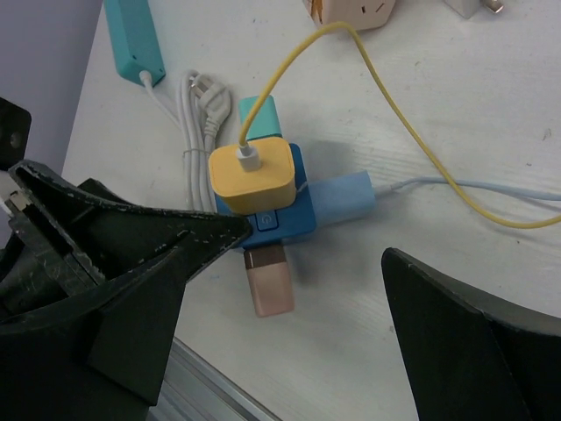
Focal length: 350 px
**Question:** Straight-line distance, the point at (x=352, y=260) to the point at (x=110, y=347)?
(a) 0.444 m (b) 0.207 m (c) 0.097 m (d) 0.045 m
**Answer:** b

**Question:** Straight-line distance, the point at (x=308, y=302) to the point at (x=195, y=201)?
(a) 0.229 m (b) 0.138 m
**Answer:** b

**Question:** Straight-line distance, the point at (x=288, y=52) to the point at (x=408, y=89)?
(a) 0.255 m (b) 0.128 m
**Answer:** b

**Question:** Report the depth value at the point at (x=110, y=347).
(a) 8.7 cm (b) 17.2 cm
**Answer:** a

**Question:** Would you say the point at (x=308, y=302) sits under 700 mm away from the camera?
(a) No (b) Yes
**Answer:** b

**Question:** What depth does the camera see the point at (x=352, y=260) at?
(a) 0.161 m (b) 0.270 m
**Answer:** b

